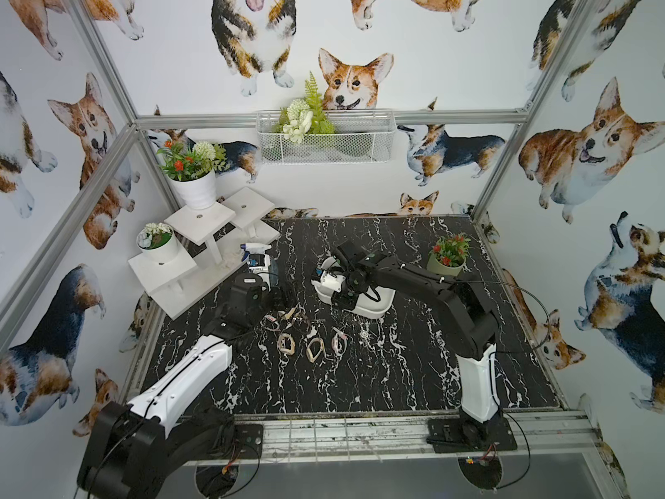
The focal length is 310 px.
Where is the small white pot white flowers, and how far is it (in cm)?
(157, 241), 85.9 cm
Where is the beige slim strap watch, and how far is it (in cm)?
(313, 358), 85.7 cm
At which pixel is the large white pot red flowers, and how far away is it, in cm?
(191, 171), 86.1 cm
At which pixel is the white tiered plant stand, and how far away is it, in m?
(214, 238), 1.013 m
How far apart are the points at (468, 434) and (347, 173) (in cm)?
83.8
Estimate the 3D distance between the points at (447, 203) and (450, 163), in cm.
19.0
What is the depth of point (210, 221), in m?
0.93
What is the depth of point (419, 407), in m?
0.80
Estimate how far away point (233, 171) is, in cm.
110.4
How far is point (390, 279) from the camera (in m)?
0.66
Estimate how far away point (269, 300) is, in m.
0.73
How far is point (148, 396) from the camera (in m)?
0.45
